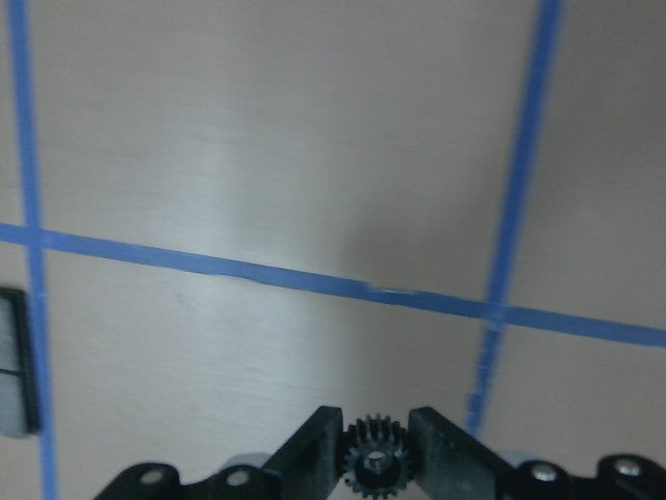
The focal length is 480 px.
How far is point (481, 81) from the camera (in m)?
0.213
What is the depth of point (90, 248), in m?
0.248
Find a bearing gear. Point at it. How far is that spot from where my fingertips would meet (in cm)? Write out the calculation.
Where the fingertips would meet: at (373, 424), depth: about 16.0 cm
Bearing gear: at (378, 466), depth: about 13.8 cm
Ahead = object depth - fingertip depth = 13.8 - 16.0 = -2.2 cm
Right of the fingertips: about 0.0 cm
Down from the fingertips: about 0.4 cm
Straight-line distance = sqrt(ahead^2 + right^2 + down^2) = sqrt((-2.2)^2 + 0.0^2 + 0.4^2) = 2.2 cm
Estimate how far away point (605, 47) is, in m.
0.206
